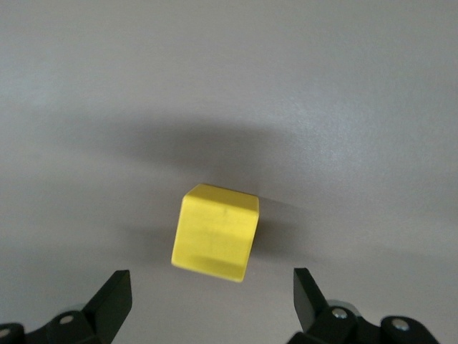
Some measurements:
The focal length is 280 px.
how much sideways and how much vertical for the gripper to target the small yellow block
Roughly is fine. 0 cm to the right, 3 cm up
Can you tell how far the small yellow block is from the camera? Roughly is fine. roughly 18 cm
